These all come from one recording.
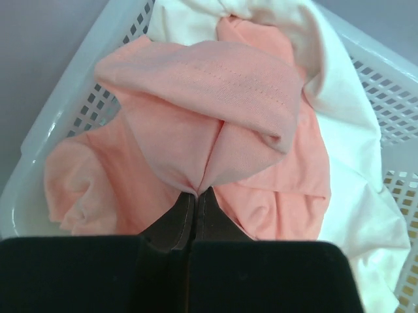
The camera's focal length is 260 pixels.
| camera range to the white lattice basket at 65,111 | 0.172 m. |
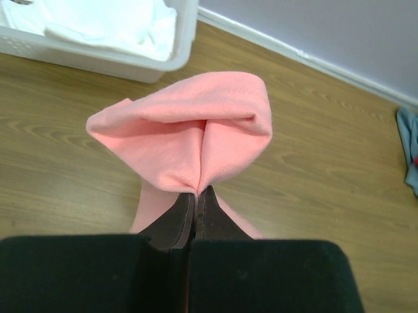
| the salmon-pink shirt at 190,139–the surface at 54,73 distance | 0.374 m. |
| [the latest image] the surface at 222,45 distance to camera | 0.514 m. |
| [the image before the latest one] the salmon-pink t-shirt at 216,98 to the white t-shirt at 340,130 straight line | 0.204 m. |
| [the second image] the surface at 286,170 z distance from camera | 0.476 m. |
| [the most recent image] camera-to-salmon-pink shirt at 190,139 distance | 0.139 m. |
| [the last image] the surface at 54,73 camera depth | 0.400 m. |
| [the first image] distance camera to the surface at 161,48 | 0.143 m. |
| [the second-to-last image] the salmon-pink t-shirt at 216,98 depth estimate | 0.125 m. |
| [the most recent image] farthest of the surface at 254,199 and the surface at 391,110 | The surface at 391,110. |
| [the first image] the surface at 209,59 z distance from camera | 0.129 m. |
